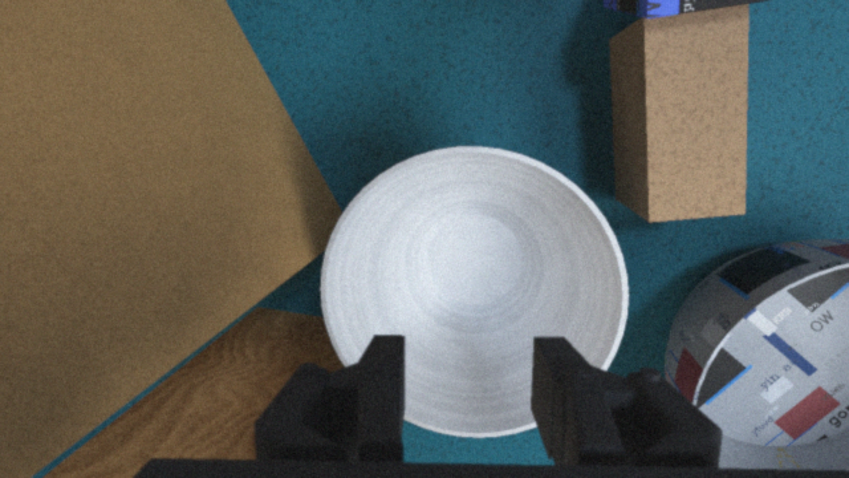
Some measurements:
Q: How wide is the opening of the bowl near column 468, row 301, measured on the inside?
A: 144 mm
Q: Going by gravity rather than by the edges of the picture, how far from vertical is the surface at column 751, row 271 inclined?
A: 5°
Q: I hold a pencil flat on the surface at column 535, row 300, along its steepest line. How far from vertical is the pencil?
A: 32°
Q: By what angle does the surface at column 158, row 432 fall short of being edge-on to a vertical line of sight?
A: 0°
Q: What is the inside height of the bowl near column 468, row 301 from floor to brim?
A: 74 mm
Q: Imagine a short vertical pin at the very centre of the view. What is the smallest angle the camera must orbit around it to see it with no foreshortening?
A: 75°
